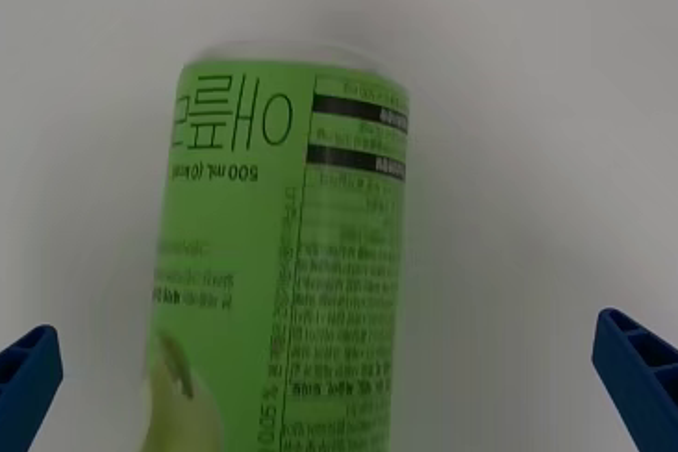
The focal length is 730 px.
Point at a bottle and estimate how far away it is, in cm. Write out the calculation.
Position in the image: (269, 369)
Edges: (147, 386), (389, 402)
Apparent size = √((389 - 147)² + (402 - 386)²) = 243 px
True size ≈ 5.8 cm
Distance from the camera = focal length × true size / apparent size = 730 × 5.8 / 243 = 17.4 cm
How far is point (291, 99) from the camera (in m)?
0.17
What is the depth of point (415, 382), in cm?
21.3
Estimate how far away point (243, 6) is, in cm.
24.8
